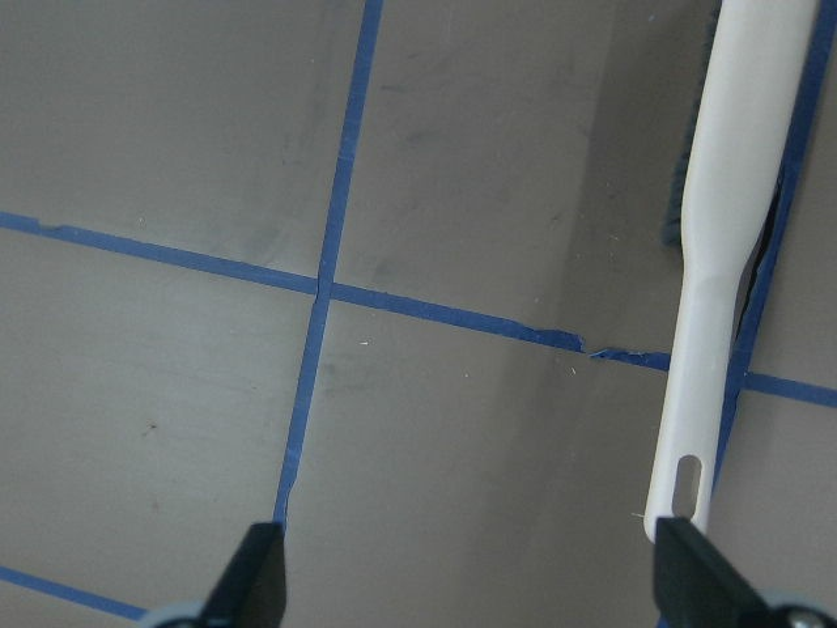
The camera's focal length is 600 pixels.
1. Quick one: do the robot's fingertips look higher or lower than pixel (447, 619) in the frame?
Higher
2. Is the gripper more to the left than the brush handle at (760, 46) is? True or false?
True
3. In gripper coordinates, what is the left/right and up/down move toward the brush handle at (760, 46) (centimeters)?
right 13.8, up 16.7
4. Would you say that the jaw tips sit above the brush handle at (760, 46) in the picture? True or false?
False
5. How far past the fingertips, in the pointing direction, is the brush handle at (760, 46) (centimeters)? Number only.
12.1
